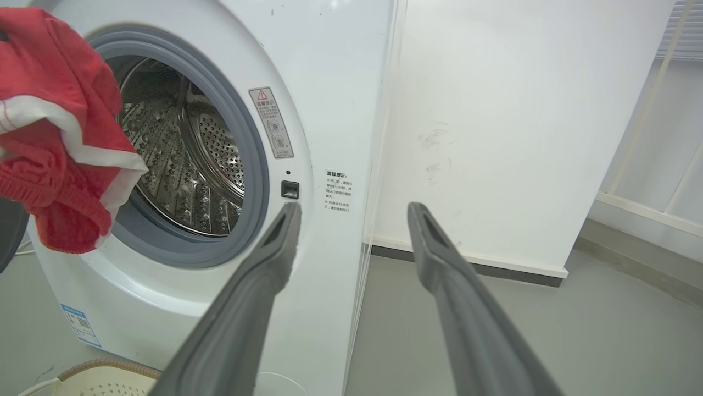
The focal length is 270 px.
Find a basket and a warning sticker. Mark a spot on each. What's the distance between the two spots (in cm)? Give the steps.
Basket: pixel (106, 377), depth: about 43.5 cm
Warning sticker: pixel (262, 97), depth: about 30.4 cm
Offset in the image plane: about 52.8 cm
Depth offset = 43.5 - 30.4 = 13.1 cm
Straight-line distance = sqrt(offset in the image plane^2 + depth offset^2) = sqrt(52.8^2 + 13.1^2) = 54.4 cm
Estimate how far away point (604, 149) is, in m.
0.77
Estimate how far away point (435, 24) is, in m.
0.74
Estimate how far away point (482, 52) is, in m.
0.74
